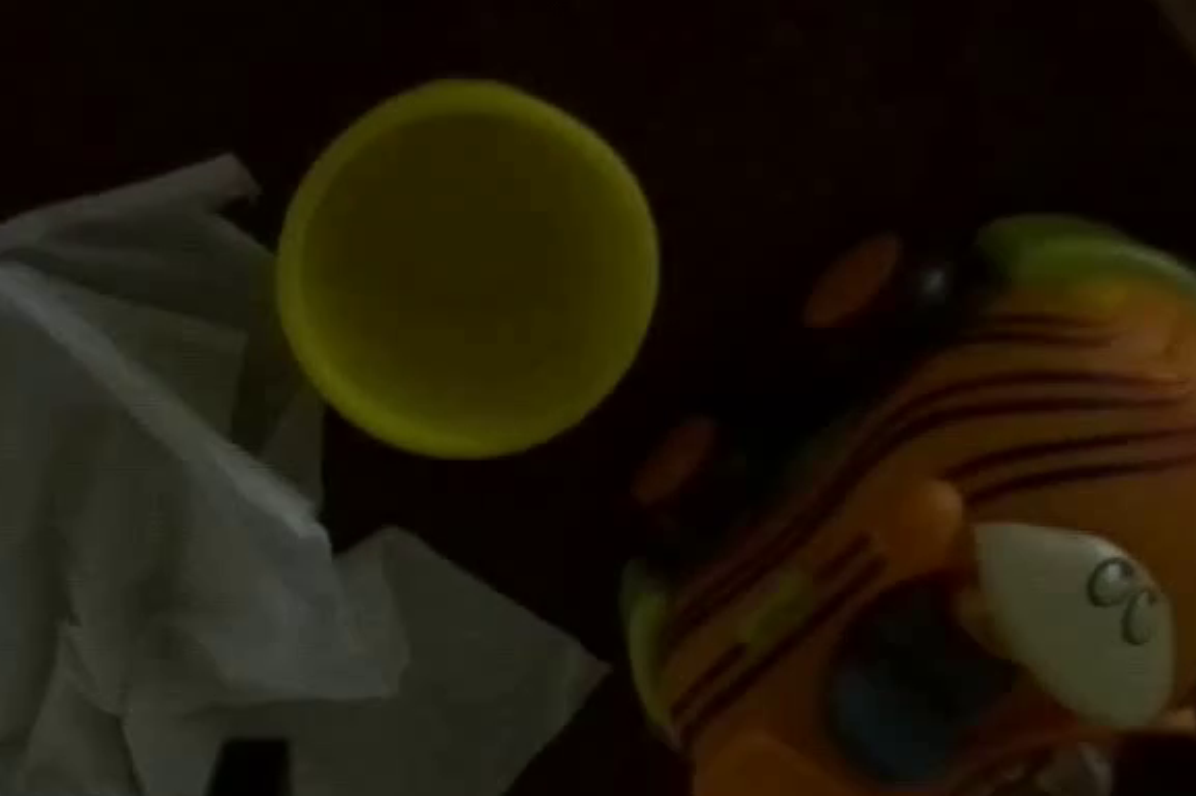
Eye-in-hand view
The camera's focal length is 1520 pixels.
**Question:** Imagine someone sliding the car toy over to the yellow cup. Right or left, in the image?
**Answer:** left

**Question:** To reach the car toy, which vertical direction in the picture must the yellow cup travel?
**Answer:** down

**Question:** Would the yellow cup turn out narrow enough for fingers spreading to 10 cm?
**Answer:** yes

